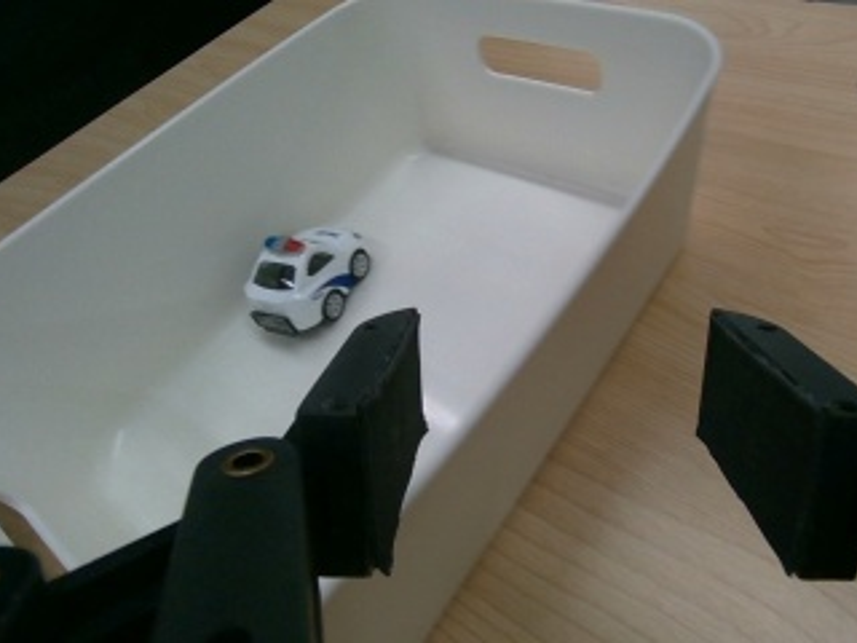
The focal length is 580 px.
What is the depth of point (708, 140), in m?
0.32
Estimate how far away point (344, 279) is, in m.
0.28
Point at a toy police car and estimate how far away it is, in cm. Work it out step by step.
Position in the image: (306, 279)
Edge pixels: (245, 294), (368, 269)
Apparent span = √((368 - 245)² + (294 - 269)²) = 126 px
Actual span ≈ 5.9 cm
Depth = focal length × actual span / apparent span = 580 × 5.9 / 126 = 27.2 cm
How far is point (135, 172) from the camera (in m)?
0.24
